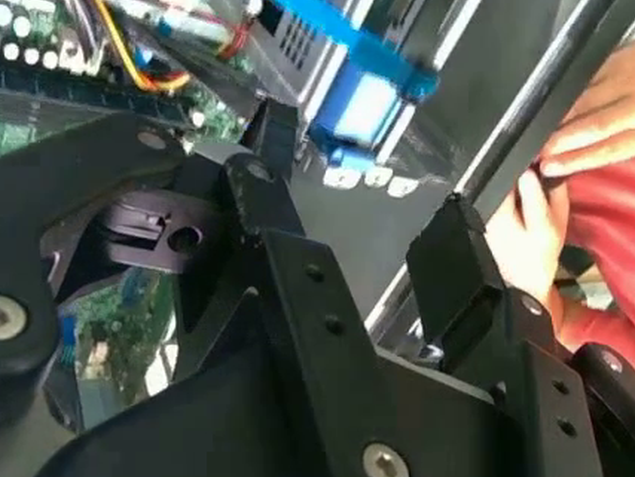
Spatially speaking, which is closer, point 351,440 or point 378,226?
point 351,440

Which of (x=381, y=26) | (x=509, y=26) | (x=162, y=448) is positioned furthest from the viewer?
(x=509, y=26)

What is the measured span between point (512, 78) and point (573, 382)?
18.6 centimetres

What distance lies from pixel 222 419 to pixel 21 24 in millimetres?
277

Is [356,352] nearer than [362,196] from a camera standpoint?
Yes

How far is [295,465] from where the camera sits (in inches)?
2.68

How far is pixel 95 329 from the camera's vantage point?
442 mm

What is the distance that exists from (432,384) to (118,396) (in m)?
0.388

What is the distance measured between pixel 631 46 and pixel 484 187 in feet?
1.136

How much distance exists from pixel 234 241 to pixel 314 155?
0.148m

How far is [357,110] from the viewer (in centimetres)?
22.5

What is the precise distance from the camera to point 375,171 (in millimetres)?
251

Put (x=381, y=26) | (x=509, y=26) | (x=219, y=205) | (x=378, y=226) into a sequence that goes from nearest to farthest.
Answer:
(x=219, y=205) < (x=381, y=26) < (x=509, y=26) < (x=378, y=226)

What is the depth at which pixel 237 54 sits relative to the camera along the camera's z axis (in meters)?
0.283

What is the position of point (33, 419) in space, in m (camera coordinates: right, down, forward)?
(-0.031, 0.020, 0.065)

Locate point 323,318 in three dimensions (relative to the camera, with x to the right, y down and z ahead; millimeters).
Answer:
(1, 11, 80)

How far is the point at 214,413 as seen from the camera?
0.227ft

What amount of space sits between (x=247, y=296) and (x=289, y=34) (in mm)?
186

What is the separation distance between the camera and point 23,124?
12.39 inches

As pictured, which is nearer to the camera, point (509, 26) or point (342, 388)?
point (342, 388)

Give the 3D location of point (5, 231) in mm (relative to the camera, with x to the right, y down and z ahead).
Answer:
(-38, -1, 72)

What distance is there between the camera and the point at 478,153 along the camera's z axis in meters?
0.257

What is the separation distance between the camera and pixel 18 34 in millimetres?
280
